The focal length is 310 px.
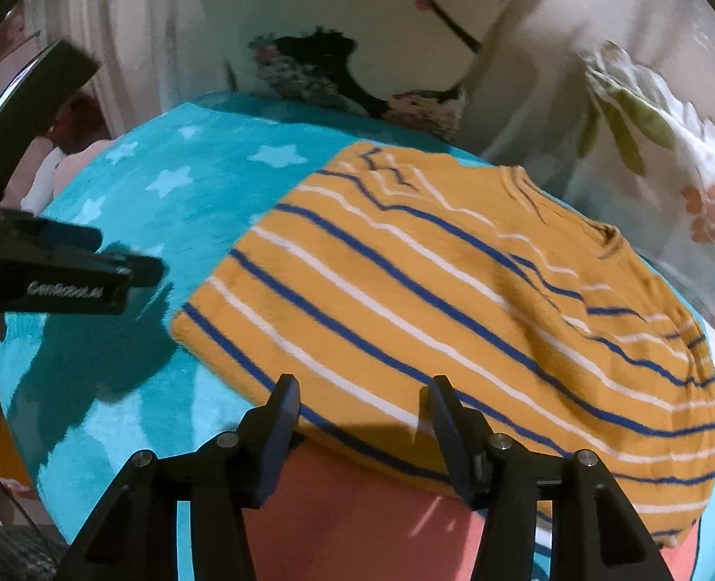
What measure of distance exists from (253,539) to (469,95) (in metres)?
0.45

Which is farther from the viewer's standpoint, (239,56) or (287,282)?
(239,56)

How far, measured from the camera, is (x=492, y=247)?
0.534ft

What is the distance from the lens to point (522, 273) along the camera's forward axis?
152 mm

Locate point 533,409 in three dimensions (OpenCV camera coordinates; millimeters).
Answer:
(92, 61, 133)

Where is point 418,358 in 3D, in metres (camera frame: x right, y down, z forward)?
(0.029, 0.033, 0.145)

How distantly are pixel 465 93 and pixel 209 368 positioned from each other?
0.39 m

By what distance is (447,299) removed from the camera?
156 mm

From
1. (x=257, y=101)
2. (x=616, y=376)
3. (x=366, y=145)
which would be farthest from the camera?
(x=257, y=101)

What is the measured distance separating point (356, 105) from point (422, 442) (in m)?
0.34

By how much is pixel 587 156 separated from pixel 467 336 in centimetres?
27.2

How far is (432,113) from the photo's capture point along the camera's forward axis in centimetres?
29.8

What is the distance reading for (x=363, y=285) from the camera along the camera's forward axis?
15.7 centimetres

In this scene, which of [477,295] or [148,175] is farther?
[148,175]

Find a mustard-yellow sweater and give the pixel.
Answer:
(442, 297)

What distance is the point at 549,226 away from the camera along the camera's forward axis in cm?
22.8

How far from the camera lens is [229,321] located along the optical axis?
0.499ft

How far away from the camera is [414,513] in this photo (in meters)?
0.12
